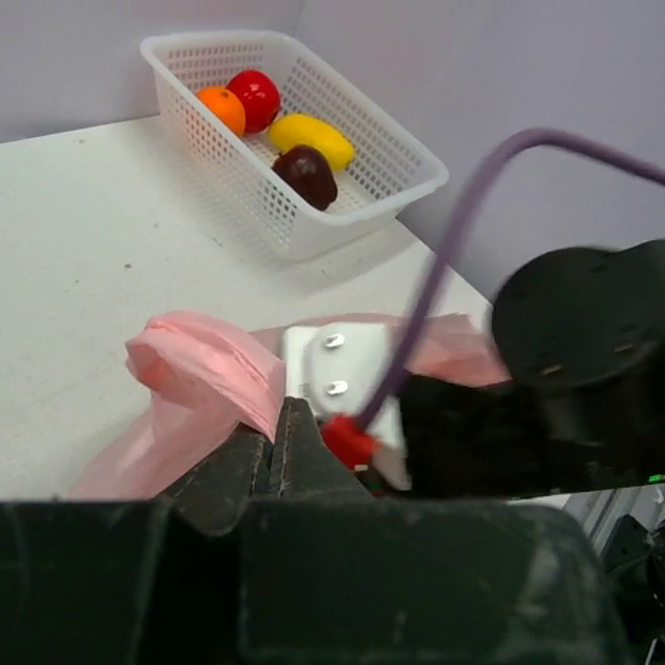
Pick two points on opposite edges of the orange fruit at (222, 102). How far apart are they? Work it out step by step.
True size: about 6.1 cm
Endpoints: (207, 88), (245, 123)
Size in the image = sqrt((245 - 207)^2 + (123 - 88)^2) = 52 px
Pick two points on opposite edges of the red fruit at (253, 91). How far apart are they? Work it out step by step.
True size: about 7.6 cm
Endpoints: (244, 70), (268, 125)
Size in the image = sqrt((268 - 244)^2 + (125 - 70)^2) = 60 px
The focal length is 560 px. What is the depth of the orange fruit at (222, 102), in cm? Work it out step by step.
Depth = focal length * true size / size in the image = 560 * 6.1 / 52 = 65.7 cm
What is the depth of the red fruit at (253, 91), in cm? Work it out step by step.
Depth = focal length * true size / size in the image = 560 * 7.6 / 60 = 70.9 cm
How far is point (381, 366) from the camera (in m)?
0.22
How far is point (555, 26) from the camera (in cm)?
61.6
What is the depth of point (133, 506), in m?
0.04
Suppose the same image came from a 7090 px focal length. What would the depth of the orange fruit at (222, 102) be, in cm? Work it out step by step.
Depth = focal length * true size / size in the image = 7090 * 6.1 / 52 = 831.7 cm
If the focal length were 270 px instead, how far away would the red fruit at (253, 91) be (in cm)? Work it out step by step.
Depth = focal length * true size / size in the image = 270 * 7.6 / 60 = 34.2 cm
